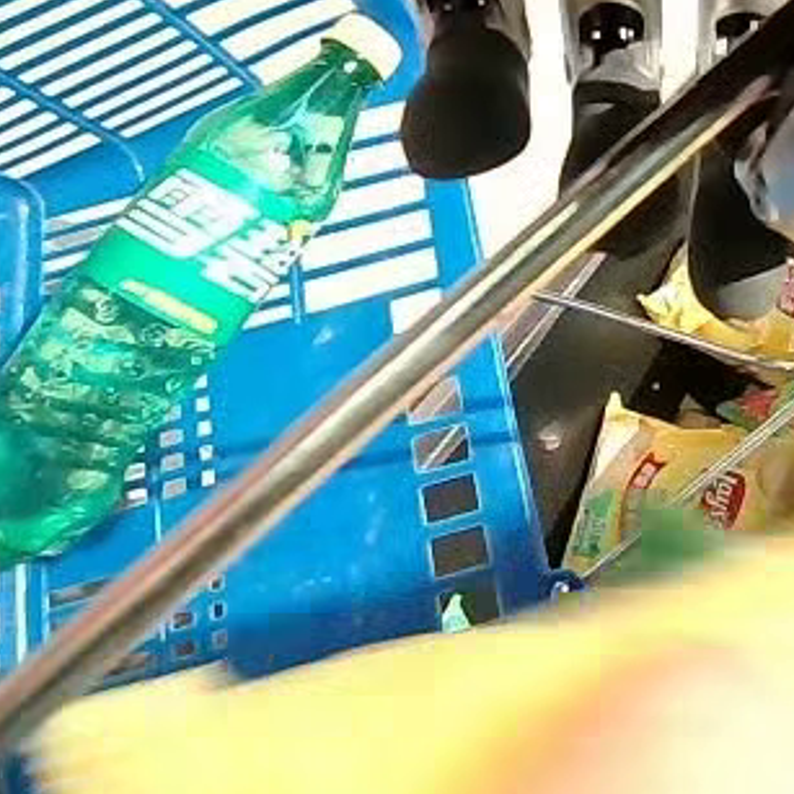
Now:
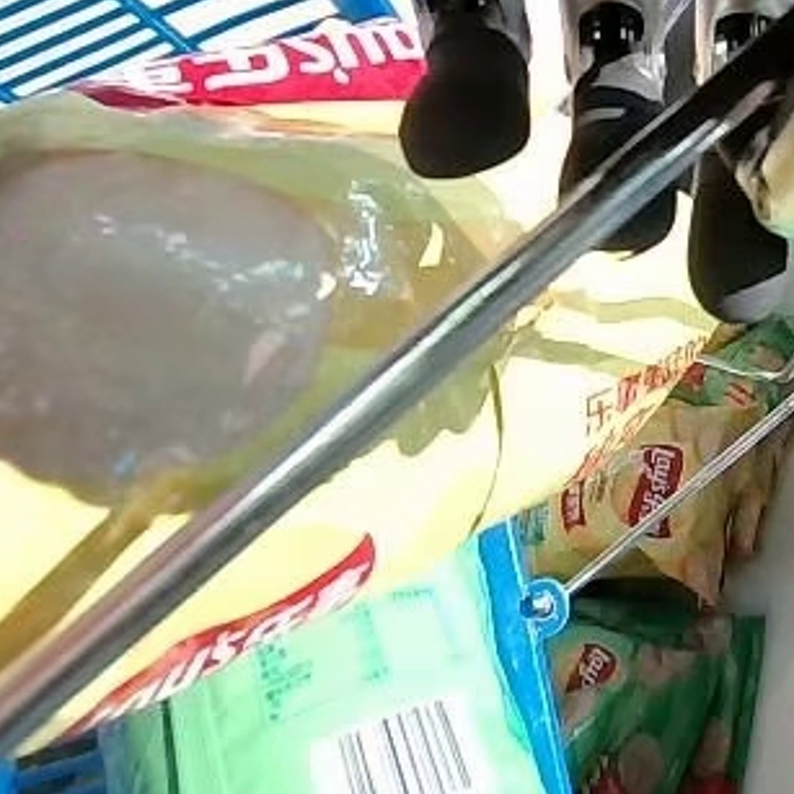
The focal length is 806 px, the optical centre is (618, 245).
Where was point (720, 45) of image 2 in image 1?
on the gripper
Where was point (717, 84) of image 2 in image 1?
on the gripper
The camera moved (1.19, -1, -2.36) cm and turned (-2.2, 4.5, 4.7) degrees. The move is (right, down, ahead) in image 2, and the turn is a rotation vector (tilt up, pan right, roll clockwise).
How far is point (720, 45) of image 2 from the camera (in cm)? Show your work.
Same point in image 1: it moves with the camera, so can't triangulate
Depth by eye ≈ 11.7 cm
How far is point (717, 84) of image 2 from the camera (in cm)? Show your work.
Same point in image 1: it moves with the camera, so can't triangulate
Depth by eye ≈ 9.7 cm
